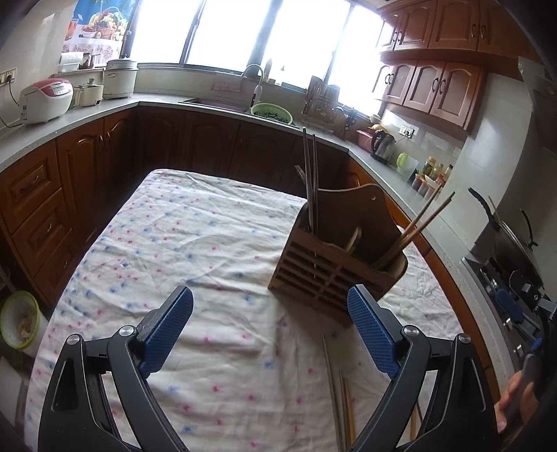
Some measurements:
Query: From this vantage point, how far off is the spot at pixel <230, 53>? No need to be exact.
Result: That's 1.43 metres.
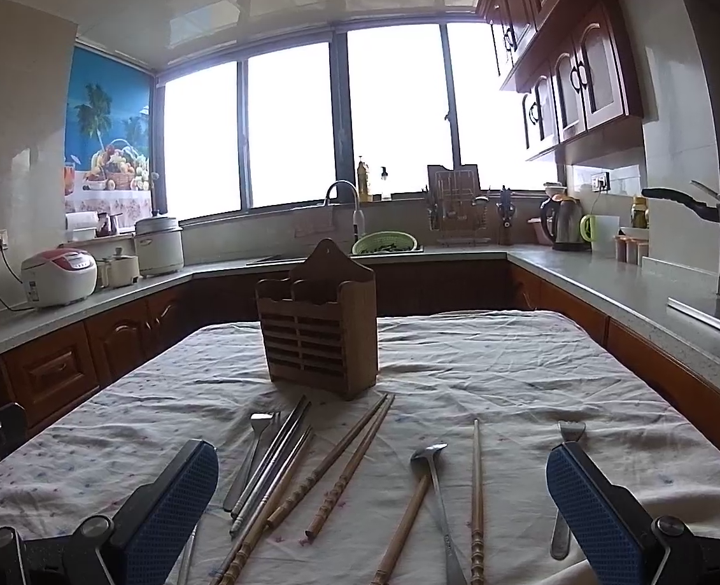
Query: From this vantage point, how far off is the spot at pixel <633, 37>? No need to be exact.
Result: That's 0.75 metres.
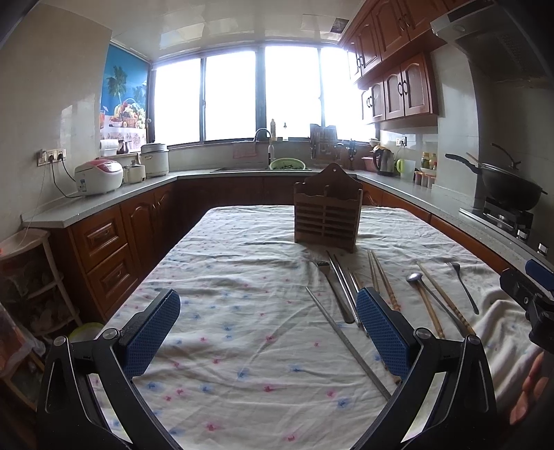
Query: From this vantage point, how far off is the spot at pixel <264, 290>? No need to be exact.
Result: That's 0.33 metres.
